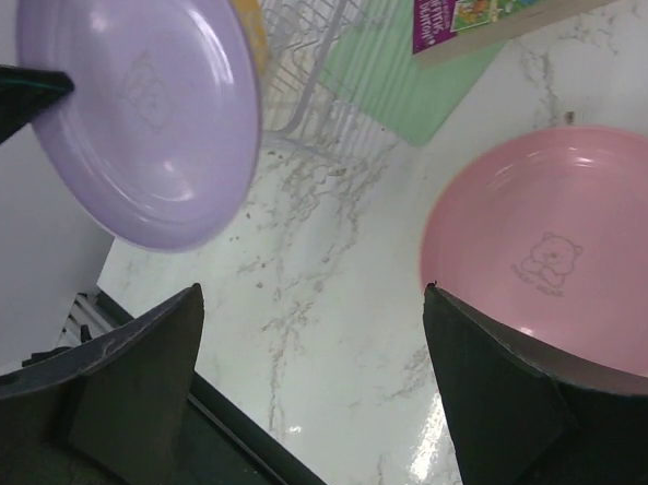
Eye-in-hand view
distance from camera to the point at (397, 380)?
389 millimeters.

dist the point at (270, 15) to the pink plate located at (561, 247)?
567 millimeters.

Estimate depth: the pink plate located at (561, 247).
334 millimeters.

